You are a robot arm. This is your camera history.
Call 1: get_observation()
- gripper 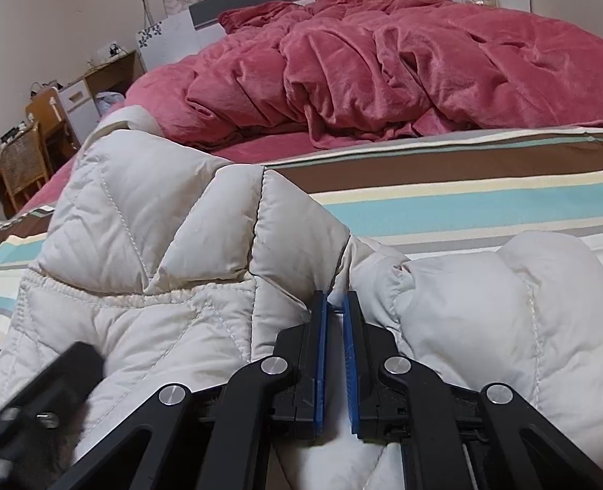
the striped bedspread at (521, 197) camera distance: 21.1 centimetres
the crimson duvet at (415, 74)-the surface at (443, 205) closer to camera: the surface at (443, 205)
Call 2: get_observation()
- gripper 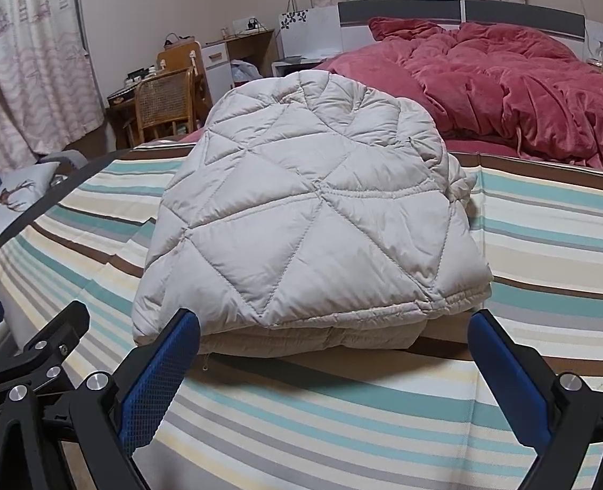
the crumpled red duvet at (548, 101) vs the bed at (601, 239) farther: the crumpled red duvet
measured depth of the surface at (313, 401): 21.7 centimetres
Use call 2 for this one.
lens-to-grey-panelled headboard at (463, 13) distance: 167.8 centimetres
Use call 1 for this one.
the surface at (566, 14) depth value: 106.2 centimetres
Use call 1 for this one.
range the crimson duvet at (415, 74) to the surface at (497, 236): 31.3 centimetres
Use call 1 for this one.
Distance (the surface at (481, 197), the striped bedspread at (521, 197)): 3.5 centimetres
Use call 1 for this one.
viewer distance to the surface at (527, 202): 20.6 centimetres
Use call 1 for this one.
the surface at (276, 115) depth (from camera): 53.1 centimetres
